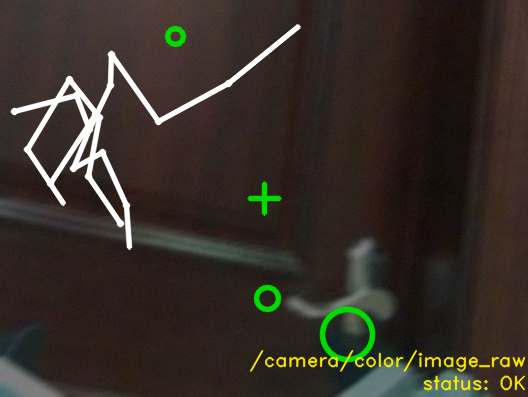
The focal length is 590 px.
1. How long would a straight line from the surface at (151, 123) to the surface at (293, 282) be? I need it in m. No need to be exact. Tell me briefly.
Approximately 0.20 m.
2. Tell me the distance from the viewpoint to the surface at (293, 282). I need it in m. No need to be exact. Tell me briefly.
Approximately 0.66 m.
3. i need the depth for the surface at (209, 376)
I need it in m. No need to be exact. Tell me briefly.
The camera is 0.63 m from the surface at (209, 376).
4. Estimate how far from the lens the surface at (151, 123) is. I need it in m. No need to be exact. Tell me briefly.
Approximately 0.61 m.
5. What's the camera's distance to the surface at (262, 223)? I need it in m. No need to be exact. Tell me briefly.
About 0.65 m.
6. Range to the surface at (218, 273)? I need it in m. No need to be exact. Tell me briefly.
Maybe 0.63 m.
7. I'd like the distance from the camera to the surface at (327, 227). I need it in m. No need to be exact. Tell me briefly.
0.67 m.
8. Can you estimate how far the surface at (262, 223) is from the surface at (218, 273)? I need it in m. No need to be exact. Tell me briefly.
Somewhere around 0.06 m.
